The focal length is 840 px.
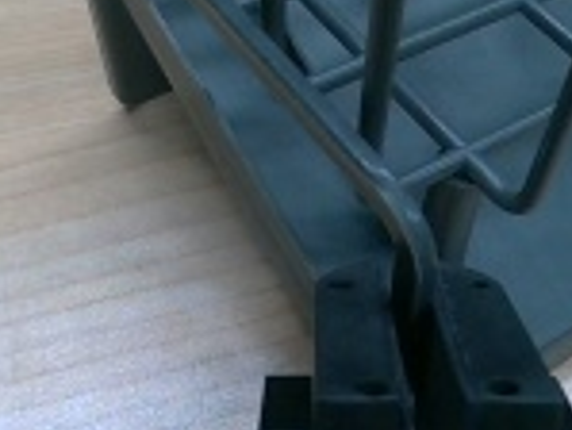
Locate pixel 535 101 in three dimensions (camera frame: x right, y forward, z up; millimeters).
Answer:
(44, 147, 20)

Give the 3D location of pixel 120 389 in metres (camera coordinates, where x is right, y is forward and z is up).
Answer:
(-0.027, 0.138, -0.029)

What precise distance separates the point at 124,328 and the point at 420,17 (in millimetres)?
80

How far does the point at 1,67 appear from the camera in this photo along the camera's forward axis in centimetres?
18.2

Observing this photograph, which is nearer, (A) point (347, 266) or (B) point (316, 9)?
(A) point (347, 266)

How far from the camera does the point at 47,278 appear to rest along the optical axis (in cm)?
15.1

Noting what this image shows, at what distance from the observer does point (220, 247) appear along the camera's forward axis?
15.5 centimetres

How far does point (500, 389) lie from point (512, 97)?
0.08 metres

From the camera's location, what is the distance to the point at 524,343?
0.08m

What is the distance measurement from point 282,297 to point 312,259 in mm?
36

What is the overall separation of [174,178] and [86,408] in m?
0.05

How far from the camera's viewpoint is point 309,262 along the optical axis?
0.375ft

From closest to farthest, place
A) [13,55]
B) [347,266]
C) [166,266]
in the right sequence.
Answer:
[347,266] < [166,266] < [13,55]

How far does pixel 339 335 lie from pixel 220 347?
6.0cm

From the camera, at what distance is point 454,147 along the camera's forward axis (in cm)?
12.9

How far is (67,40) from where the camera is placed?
18.7 centimetres

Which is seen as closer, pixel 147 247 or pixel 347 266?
pixel 347 266

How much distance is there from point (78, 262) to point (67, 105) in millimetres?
39

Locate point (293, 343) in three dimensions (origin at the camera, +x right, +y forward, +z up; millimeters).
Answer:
(1, 143, -22)

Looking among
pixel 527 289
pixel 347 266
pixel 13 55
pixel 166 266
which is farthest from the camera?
pixel 13 55

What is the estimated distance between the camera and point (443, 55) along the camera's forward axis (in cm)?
15.5

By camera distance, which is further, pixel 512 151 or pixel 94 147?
pixel 94 147

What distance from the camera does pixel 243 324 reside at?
146 mm
